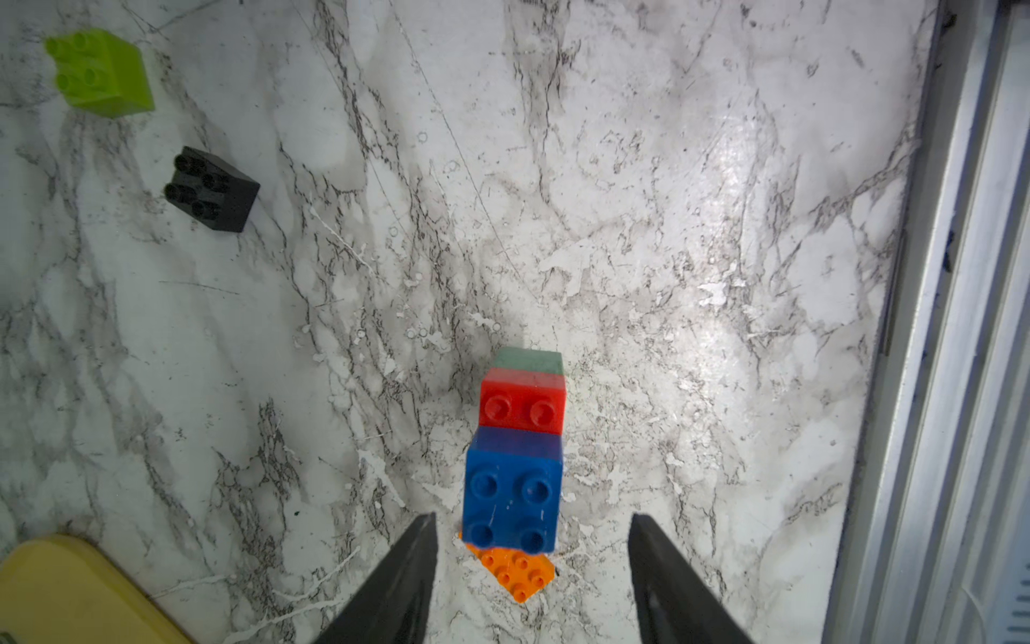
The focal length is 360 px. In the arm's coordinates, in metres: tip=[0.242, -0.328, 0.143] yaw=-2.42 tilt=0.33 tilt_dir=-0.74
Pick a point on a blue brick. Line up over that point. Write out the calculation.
Blue brick: at (513, 463)
Spot straight below the gripper: (529, 488)
Offset right in the picture ≈ -0.005 m
Offset up in the picture ≈ 0.006 m
Picture right, in the arm's axes = (cos(yaw), sin(yaw)) = (cos(-2.42), sin(-2.42)) = (-0.751, -0.661)
Picture up, in the arm's axes = (-sin(yaw), cos(yaw)) = (0.661, -0.751)
Move = offset right * picture right + offset up * picture up = -0.005 * (-0.751, -0.661) + 0.006 * (0.661, -0.751) = (0.008, -0.001) m
New position = tip + move = (0.242, -0.328) + (0.008, -0.001) = (0.250, -0.329) m
Length of the move = sqrt(0.008^2 + (-0.001)^2) = 0.008 m
Already lined up (within 0.02 m)? 0.008 < 0.02, so yes
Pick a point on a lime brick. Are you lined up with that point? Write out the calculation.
Lime brick: at (102, 74)
Spot straight below the gripper: (529, 488)
Offset right in the picture ≈ -0.221 m
Offset up in the picture ≈ 0.159 m
Picture right, in the arm's axes = (cos(yaw), sin(yaw)) = (cos(-2.42), sin(-2.42)) = (-0.751, -0.661)
Picture up, in the arm's axes = (-sin(yaw), cos(yaw)) = (0.661, -0.751)
Move = offset right * picture right + offset up * picture up = -0.221 * (-0.751, -0.661) + 0.159 * (0.661, -0.751) = (0.271, 0.027) m
New position = tip + move = (0.242, -0.328) + (0.271, 0.027) = (0.513, -0.301) m
Length of the move = sqrt(0.271^2 + 0.027^2) = 0.272 m
Lined up (within 0.02 m)? 0.272 >= 0.02, so no
